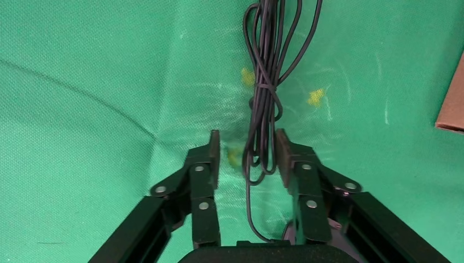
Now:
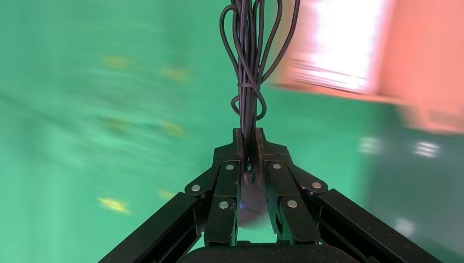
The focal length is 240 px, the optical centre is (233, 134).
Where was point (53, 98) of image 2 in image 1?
[190, 123]
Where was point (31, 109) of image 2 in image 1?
[164, 135]
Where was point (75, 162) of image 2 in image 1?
hidden
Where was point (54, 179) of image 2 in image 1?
hidden
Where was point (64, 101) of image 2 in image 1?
[201, 128]
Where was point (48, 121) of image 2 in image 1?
[179, 152]
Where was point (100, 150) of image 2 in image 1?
[229, 192]
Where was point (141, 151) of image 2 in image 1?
[274, 197]
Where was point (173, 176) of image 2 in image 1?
hidden
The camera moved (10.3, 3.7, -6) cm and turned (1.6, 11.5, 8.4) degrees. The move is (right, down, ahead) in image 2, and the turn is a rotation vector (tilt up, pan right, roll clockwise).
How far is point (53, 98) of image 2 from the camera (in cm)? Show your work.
Same point in image 1: (190, 123)
Lens distortion: small
Without the rotation = (190, 123) rotated by (-1.6, -11.5, -8.4) degrees = (137, 140)
Parallax in x = 137 - 53 = 84 px
Pixels from centre = 137 - 233 = -96 px
Depth = (focal length · move right - pixels from centre · move ahead) / parallax = (240 · 10.3 - (-96) · (-6)) / 84 = (2472 - 576) / 84 = 1896 / 84 = 22.6 cm
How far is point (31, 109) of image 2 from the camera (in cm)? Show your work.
Same point in image 1: (164, 135)
Lens distortion: small
Without the rotation = (164, 135) rotated by (-1.6, -11.5, -8.4) degrees = (109, 157)
Parallax in x = 109 - 31 = 78 px
Pixels from centre = 109 - 233 = -124 px
Depth = (focal length · move right - pixels from centre · move ahead) / parallax = (240 · 10.3 - (-124) · (-6)) / 78 = (2472 - 744) / 78 = 1728 / 78 = 22.2 cm
